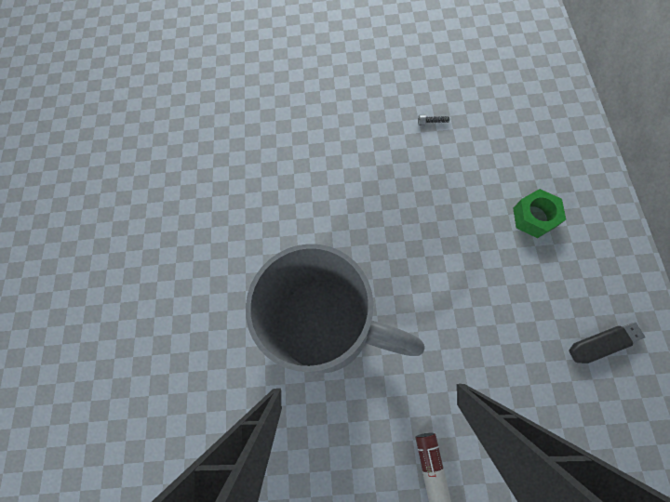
camera distance the bolt at (433, 119) minus the mug at (317, 311): 48 mm.
camera distance the nut at (544, 204) minus the battery at (433, 468): 61 mm.
spatial distance the battery at (433, 468) to the bolt at (433, 119): 282 mm.
